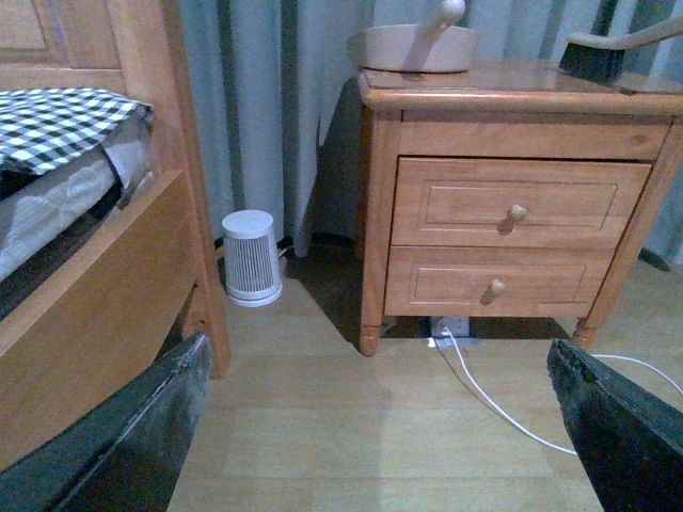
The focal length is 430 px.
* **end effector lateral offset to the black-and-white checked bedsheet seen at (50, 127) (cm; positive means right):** -27.3
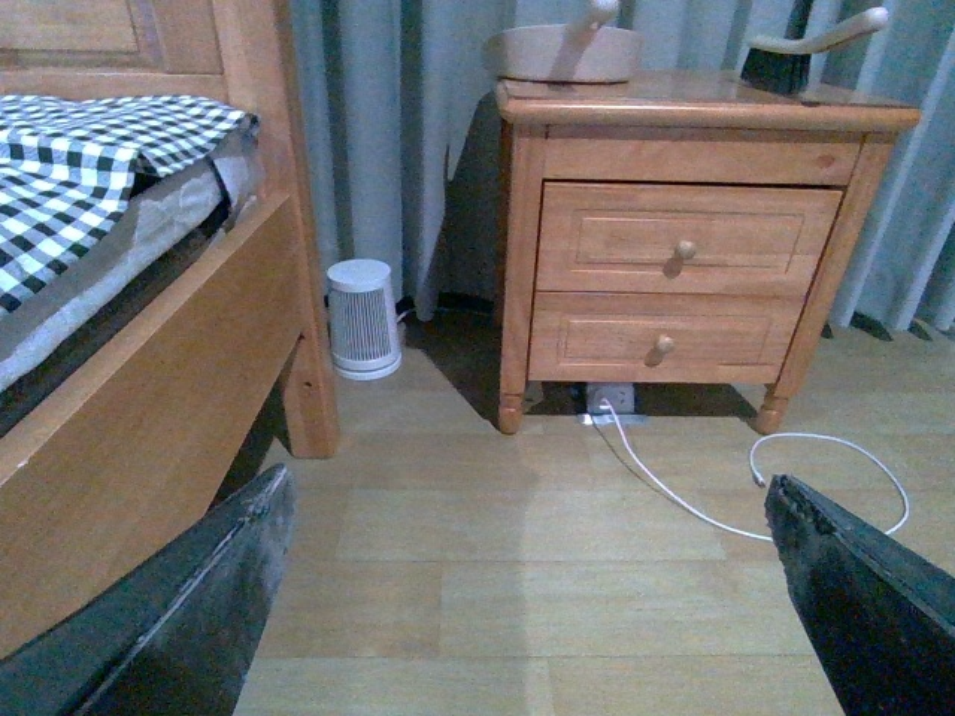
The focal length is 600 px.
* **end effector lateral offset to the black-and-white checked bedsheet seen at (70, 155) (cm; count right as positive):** -28.2
